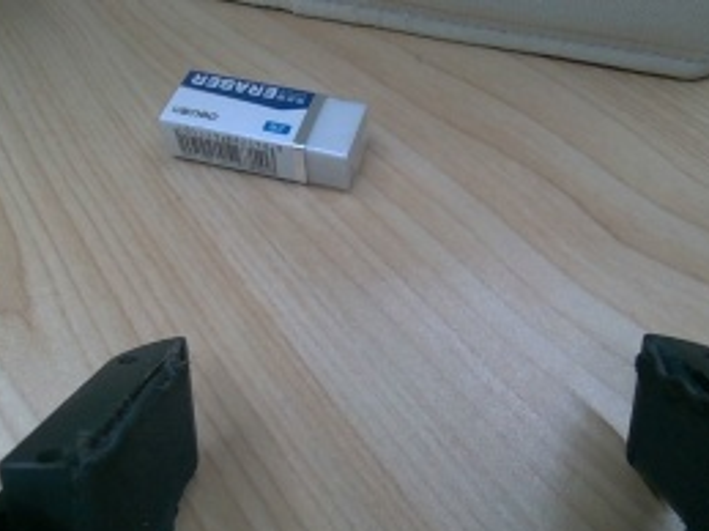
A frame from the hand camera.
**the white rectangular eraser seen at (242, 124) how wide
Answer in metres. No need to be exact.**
0.02

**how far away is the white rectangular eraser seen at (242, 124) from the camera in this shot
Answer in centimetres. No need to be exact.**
13

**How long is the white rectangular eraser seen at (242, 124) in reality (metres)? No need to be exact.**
0.04

